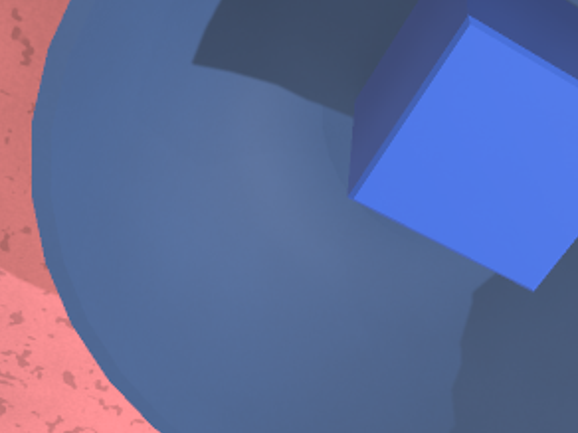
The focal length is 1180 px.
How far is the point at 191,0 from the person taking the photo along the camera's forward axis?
203 millimetres

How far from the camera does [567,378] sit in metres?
0.243

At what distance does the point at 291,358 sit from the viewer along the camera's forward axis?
0.793ft

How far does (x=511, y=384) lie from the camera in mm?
246
